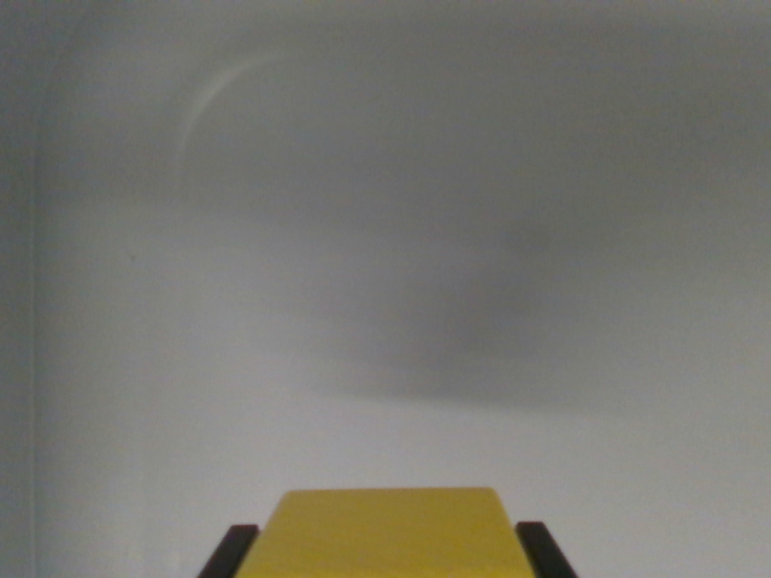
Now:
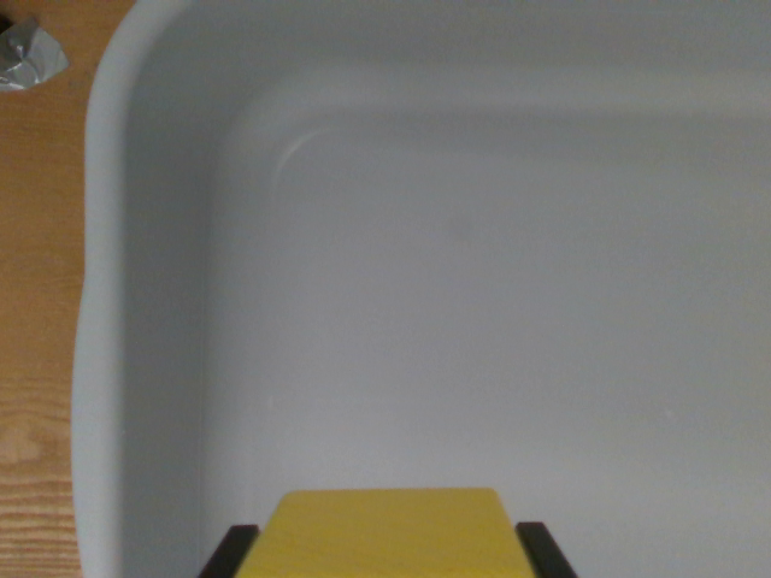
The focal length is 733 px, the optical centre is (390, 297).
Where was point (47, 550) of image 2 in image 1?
out of view
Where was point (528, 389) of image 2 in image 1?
[655, 541]
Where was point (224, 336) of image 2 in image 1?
[83, 448]
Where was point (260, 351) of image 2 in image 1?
[155, 472]
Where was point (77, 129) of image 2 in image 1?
out of view
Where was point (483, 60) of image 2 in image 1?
out of view
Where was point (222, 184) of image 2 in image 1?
[75, 160]
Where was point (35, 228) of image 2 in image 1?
out of view
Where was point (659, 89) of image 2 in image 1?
out of view
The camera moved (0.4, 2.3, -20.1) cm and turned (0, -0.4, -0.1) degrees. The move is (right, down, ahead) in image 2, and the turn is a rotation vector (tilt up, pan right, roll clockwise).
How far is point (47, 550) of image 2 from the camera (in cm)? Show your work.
Same point in image 1: out of view, so can't triangulate
Depth ≈ 45.6 cm
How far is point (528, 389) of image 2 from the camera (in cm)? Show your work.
Same point in image 1: (655, 541)
Lens distortion: small
Corrected for the turn = (655, 541) rotated by (0, 0.4, 0.1) degrees = (660, 542)
Shift in y = 542 - 389 = 153 px
Pixels from centre = 542 - 297 = 245 px
Depth = (focal length · move down - pixels from centre · move ahead) / shift = (733 · 2.3 - 245 · (-20.1)) / 153 = (1685.9 - (-4924.5)) / 153 = 6610.4 / 153 = 43.2 cm
